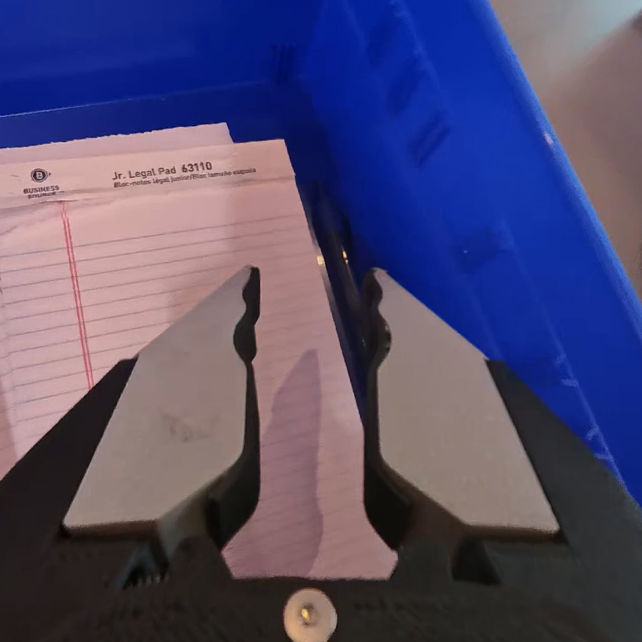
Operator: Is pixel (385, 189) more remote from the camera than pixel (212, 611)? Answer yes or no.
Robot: yes
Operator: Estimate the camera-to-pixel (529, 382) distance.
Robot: Close to 15.1 centimeters.
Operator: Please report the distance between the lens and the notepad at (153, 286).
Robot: Its depth is about 18.3 centimeters.
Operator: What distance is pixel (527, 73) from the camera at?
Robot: Its depth is about 27.5 centimeters.
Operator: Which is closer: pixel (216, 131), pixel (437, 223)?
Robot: Pixel (437, 223).
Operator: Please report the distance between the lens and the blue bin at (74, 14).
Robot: Somewhere near 16.0 centimeters.
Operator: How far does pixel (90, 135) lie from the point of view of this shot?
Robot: 19.5 centimeters, roughly.
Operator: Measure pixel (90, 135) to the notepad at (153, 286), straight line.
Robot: About 7.8 centimeters apart.
